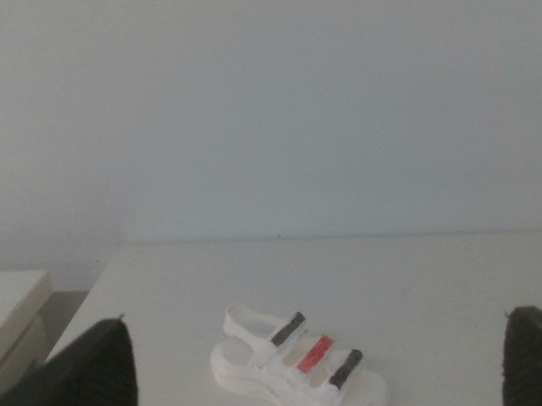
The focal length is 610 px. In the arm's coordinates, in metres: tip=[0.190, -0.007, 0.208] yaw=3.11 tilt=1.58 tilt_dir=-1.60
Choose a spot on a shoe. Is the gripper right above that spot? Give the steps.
Shoe: pixel (299, 369)
Spot straight below the gripper: below the picture
Gap right in the picture ≈ -0.008 m
Gap up in the picture ≈ 0.220 m
Picture right, in the arm's axes = (cos(yaw), sin(yaw)) = (cos(3.11), sin(3.11)) = (-1.000, 0.032)
Picture up, in the arm's axes = (-sin(yaw), cos(yaw)) = (-0.032, -1.000)
Move = gap right · picture right + gap up · picture up = -0.008 · (-1.000, 0.032) + 0.220 · (-0.032, -1.000) = (0.001, -0.220) m
Goal = tip + move = (0.190, -0.007) + (0.001, -0.220) = (0.191, -0.227) m
Distance to move = √(0.001² + (-0.220)²) = 0.220 m
Lined up (within 0.02 m)? 0.220 ≥ 0.02, so no
